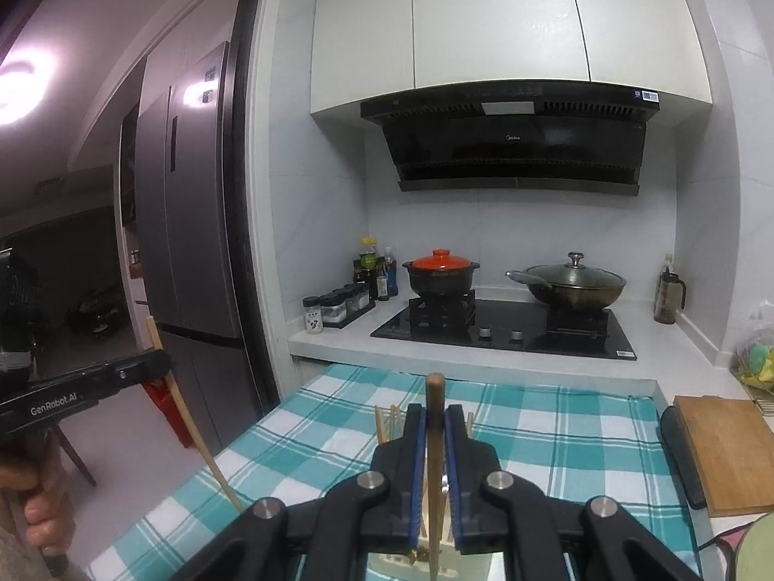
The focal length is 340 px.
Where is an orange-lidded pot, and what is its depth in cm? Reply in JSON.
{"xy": [441, 274], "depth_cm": 100.6}
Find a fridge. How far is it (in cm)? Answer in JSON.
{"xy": [187, 208], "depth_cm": 91.0}
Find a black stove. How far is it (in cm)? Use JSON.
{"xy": [504, 329], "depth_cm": 98.8}
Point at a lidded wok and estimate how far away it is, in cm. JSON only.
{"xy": [570, 282], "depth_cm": 85.6}
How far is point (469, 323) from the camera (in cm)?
103.2
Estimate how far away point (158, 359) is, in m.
0.165
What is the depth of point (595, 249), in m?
1.139
